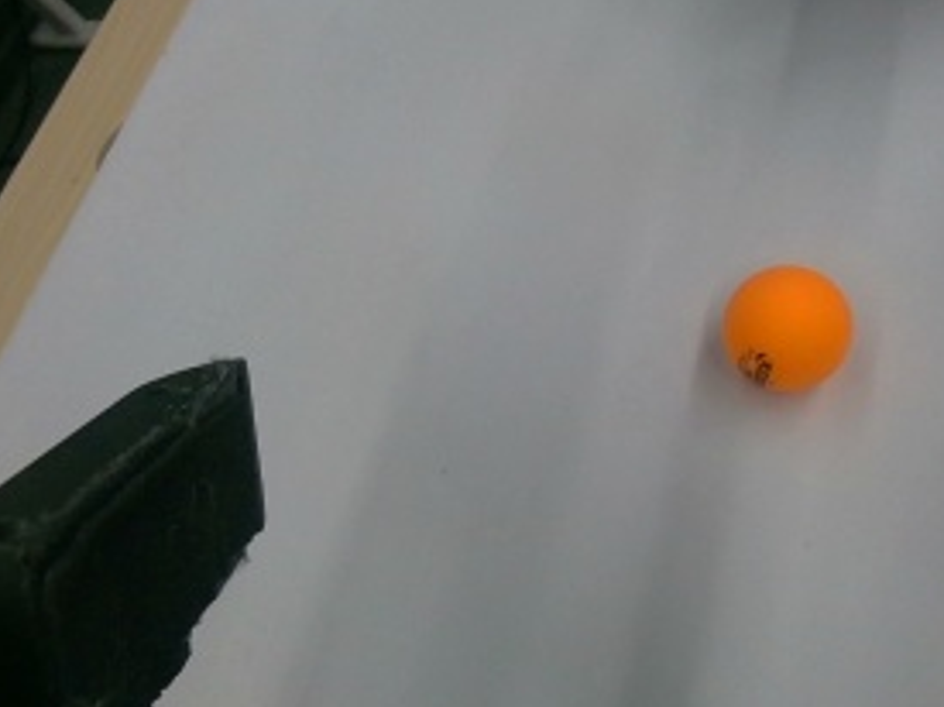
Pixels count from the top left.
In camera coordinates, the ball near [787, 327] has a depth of 0.224 m.
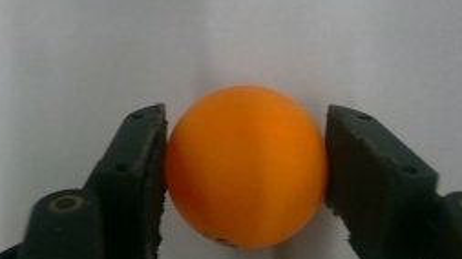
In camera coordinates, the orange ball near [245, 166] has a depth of 0.078 m.
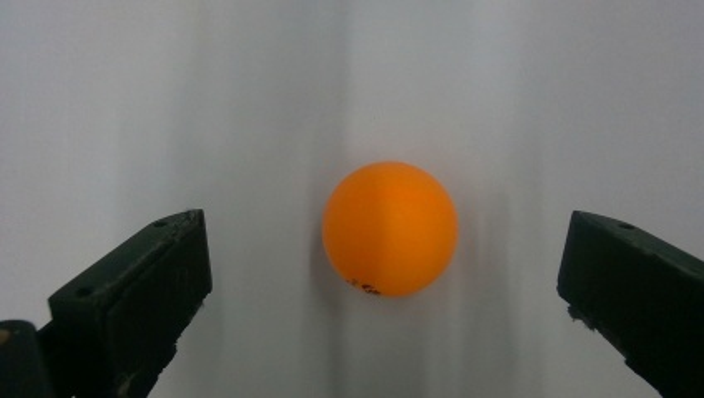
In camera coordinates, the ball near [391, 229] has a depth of 0.094 m.
